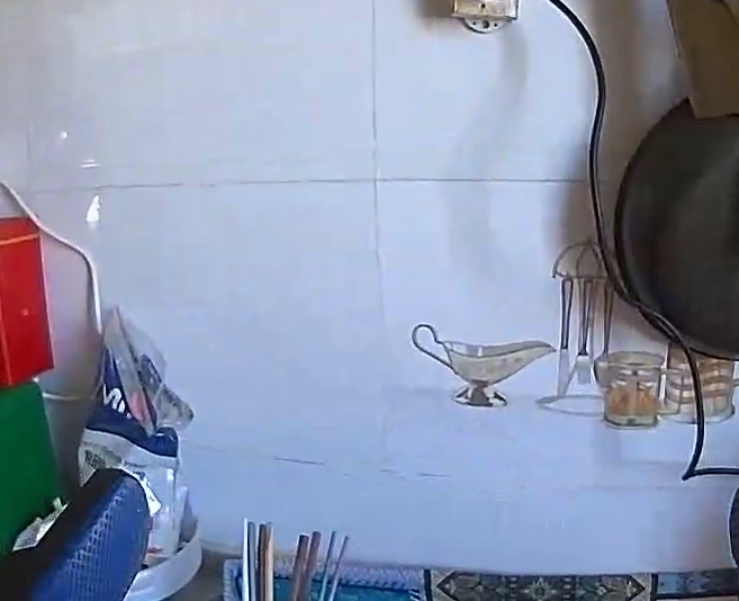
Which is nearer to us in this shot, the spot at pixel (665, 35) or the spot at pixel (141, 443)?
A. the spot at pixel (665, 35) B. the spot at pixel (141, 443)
A
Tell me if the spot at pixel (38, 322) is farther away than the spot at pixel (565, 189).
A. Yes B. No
A
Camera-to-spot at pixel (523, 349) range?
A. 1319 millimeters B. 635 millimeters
B
